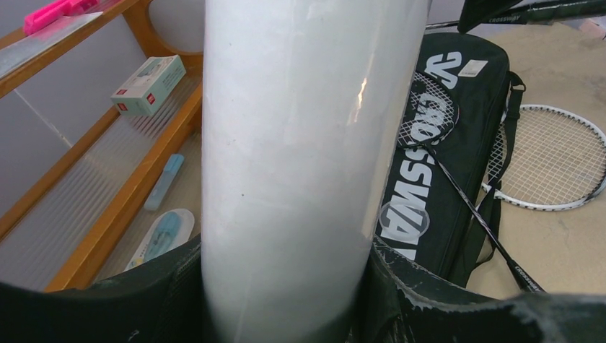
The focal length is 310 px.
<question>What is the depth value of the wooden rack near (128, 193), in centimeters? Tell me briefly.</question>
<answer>The estimated depth of the wooden rack near (128, 193) from the camera is 34.9 cm.</answer>
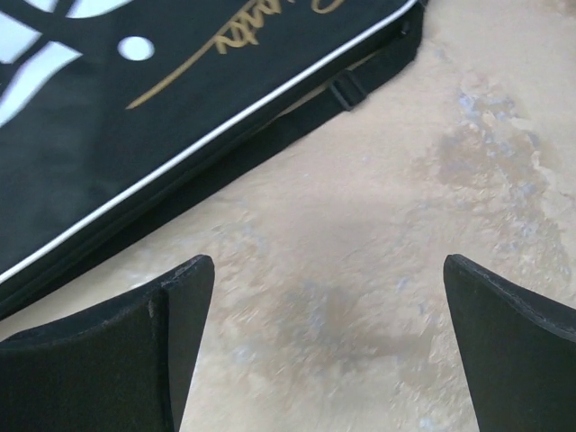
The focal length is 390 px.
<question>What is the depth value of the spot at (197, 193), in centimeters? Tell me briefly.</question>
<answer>The estimated depth of the spot at (197, 193) from the camera is 23.9 cm.</answer>
